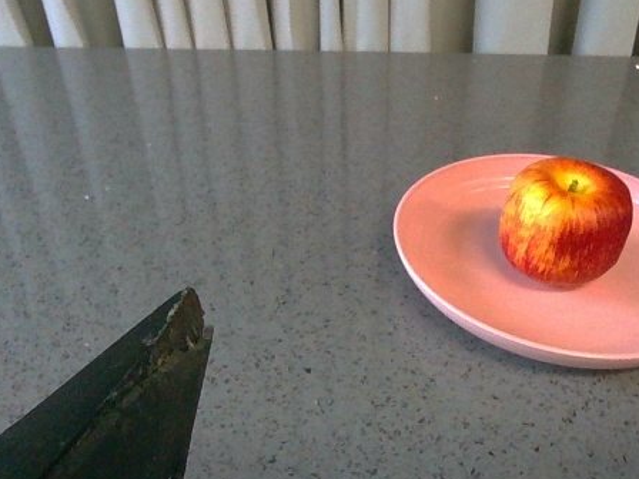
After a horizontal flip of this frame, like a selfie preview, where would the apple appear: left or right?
left
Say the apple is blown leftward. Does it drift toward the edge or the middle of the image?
the middle
